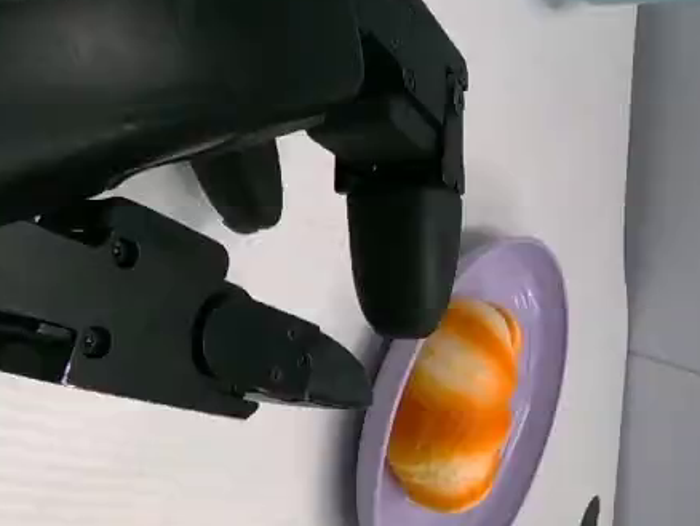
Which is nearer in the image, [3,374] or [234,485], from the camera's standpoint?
[3,374]

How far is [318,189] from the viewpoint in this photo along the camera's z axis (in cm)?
23.7

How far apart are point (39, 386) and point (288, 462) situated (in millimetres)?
112

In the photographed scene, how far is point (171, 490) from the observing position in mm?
212

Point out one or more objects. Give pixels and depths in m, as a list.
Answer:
- plate [534, 306]: 0.388 m

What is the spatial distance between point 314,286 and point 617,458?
21.00 inches

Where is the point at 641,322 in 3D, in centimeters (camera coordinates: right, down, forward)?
(27.6, 5.6, 58.6)

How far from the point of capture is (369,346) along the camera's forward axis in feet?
0.918

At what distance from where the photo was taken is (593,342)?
0.514 metres

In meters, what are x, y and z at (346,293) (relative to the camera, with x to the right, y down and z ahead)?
(-0.001, 0.013, 0.261)

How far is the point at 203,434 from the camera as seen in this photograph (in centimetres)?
21.8

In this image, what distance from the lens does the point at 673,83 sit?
503 mm

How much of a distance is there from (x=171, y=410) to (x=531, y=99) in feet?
0.843

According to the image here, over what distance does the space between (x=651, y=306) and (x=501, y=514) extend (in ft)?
0.964

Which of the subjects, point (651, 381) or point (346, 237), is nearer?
point (346, 237)

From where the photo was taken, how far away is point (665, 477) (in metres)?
0.625

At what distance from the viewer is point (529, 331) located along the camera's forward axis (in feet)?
1.293
